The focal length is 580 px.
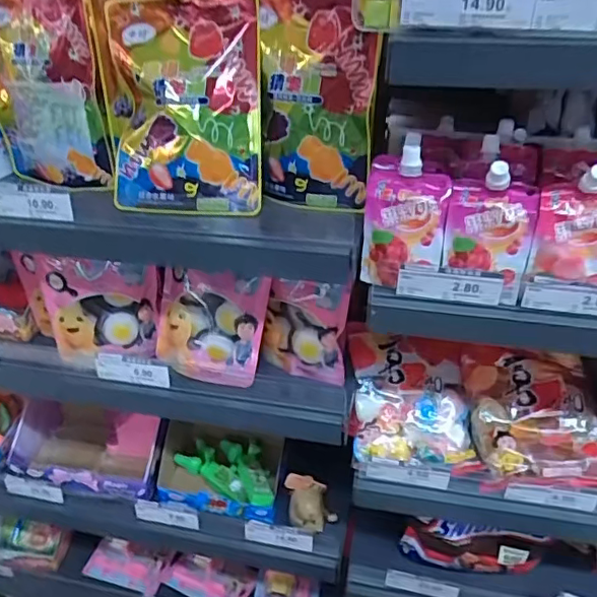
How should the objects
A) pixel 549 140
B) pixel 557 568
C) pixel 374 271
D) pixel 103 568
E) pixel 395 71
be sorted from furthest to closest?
pixel 103 568 → pixel 557 568 → pixel 549 140 → pixel 374 271 → pixel 395 71

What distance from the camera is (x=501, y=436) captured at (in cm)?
75.8

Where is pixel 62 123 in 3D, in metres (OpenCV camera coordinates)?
(-0.286, -0.212, 0.687)

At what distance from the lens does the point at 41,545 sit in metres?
1.13

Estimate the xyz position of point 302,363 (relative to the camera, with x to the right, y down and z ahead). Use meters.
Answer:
(0.004, 0.085, 0.758)

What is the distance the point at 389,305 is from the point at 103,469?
25.91 inches

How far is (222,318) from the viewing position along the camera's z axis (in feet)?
2.44

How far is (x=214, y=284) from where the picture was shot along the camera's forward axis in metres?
0.72

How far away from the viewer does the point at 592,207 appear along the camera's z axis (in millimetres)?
532

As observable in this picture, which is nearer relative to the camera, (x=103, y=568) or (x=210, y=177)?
(x=210, y=177)

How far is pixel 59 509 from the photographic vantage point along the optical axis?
0.92 metres

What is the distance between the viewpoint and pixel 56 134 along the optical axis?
69.8cm

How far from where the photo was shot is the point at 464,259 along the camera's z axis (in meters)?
0.57

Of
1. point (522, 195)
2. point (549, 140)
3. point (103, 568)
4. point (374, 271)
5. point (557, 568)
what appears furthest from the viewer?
point (103, 568)

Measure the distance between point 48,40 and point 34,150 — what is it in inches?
5.70

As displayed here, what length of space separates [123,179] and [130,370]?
24.8 cm

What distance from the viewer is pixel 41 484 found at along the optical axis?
925 millimetres

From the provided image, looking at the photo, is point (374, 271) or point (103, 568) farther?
point (103, 568)

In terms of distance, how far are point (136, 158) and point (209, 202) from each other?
9.8 centimetres

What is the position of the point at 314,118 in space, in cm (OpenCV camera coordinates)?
(1.7, -19.6, 62.6)

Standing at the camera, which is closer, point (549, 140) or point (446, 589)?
point (549, 140)

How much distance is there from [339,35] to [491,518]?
1.932ft

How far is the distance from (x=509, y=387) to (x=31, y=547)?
3.102 ft
